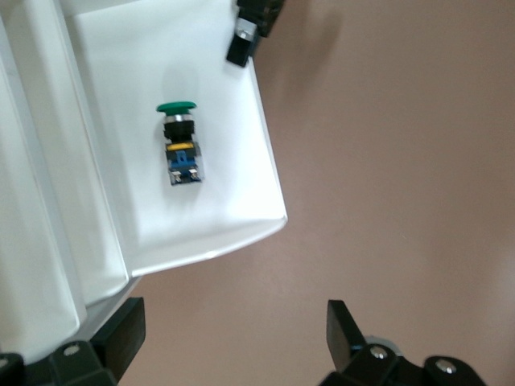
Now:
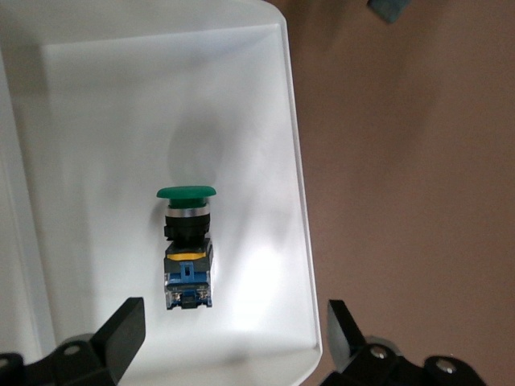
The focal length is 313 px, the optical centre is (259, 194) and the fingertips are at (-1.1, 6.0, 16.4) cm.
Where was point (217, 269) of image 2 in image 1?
[204, 163]
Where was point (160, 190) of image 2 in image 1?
[158, 106]
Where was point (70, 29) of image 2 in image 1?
[93, 1]
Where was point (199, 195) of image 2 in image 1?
[185, 105]
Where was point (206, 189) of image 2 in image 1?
[189, 103]
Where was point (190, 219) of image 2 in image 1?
[180, 123]
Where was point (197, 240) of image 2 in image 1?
[186, 137]
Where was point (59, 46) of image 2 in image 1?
[87, 14]
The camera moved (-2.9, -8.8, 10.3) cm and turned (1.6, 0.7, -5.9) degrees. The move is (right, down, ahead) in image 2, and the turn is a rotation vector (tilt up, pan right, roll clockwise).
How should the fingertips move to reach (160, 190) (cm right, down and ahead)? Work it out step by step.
Match in image 1: (158, 106)
Lens distortion: small
With the camera's turn undone = (158, 106) rotated by (-1.6, -0.7, 5.9) degrees = (164, 105)
Shift in y = 105 - 190 = -85 px
Pixels from centre = 105 - 194 = -89 px
Depth = (focal length × move down - pixels from centre × move ahead) / shift = (313 × (-8.8) - (-89) × 10.3) / (-85) = (-2754.4 - (-916.7)) / (-85) = -1837.7 / (-85) = 21.6 cm
Right of the camera = (x - centre x) × depth / focal length = (160 - 259) × 21.6 / 313 = -6.8 cm
Down from the camera = (y - centre y) × depth / focal length = (190 - 194) × 21.6 / 313 = -0.3 cm
Offset = (right, down, depth) - fingertips = (-6.8, -0.3, 21.6) - (-1.1, 6.0, 16.4) = (-5.7, -6.3, 5.2) cm
Between the fingers? no
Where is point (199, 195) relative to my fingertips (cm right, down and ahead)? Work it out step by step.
Match in image 1: (185, 105)
Lens distortion: small
With the camera's turn undone = (185, 105) rotated by (-1.6, -0.7, 5.9) degrees = (191, 107)
Shift in y = 107 - 195 = -88 px
Pixels from centre = 107 - 194 = -87 px
Depth = (focal length × move down - pixels from centre × move ahead) / shift = (313 × (-8.8) - (-87) × 10.3) / (-88) = (-2754.4 - (-896.1)) / (-88) = -1858.3 / (-88) = 21.1 cm
Right of the camera = (x - centre x) × depth / focal length = (199 - 259) × 21.1 / 313 = -4.0 cm
Down from the camera = (y - centre y) × depth / focal length = (195 - 194) × 21.1 / 313 = 0.1 cm
Offset = (right, down, depth) - fingertips = (-4.0, 0.1, 21.1) - (-1.1, 6.0, 16.4) = (-2.9, -5.9, 4.7) cm
Between the fingers? no
